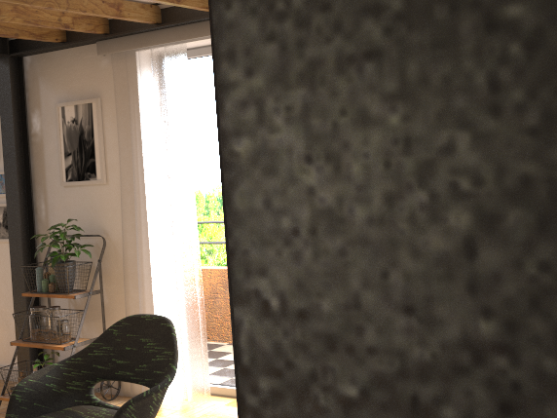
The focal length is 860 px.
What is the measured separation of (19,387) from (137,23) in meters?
2.47

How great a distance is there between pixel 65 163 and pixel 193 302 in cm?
139

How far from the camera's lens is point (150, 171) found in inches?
213

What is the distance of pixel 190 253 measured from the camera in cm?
535

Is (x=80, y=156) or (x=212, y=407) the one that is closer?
(x=212, y=407)

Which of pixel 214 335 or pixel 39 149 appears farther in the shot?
pixel 39 149

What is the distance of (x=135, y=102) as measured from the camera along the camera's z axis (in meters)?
5.46

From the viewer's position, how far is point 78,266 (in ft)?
19.3

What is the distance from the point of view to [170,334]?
12.5 ft

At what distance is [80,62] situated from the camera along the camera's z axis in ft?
18.8

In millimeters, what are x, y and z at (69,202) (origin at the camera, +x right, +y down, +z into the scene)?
(-1448, -45, 5886)

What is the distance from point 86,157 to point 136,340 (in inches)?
84.4

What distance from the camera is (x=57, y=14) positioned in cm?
503

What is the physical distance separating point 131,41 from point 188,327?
1.83 metres

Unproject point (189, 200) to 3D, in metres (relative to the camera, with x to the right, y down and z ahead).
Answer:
(-0.56, -0.05, 5.34)

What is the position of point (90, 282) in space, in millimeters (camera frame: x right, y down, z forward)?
(-1290, 500, 5847)

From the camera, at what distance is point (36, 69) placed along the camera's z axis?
19.5 feet

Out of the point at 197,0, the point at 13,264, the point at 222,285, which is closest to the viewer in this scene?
the point at 197,0

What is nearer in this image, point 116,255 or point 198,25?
point 198,25

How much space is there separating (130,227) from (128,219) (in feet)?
0.18

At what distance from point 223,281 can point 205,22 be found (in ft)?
5.39

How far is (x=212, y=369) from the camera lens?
5.66 m

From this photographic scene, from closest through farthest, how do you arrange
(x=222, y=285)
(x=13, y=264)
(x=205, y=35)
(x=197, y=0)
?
(x=197, y=0) < (x=205, y=35) < (x=222, y=285) < (x=13, y=264)
